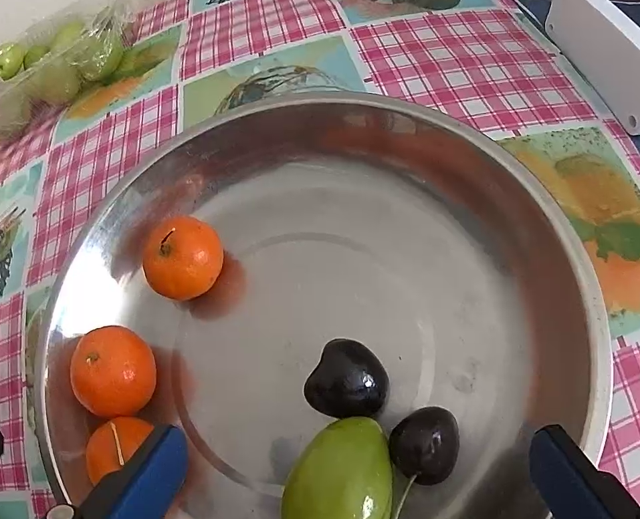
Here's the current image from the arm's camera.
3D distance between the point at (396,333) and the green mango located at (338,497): 0.07 meters.
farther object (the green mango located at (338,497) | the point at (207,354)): The point at (207,354).
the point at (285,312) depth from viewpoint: 0.18 meters.
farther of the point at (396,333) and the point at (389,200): The point at (389,200).
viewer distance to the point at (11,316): 0.21 meters.
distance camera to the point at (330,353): 0.14 meters.
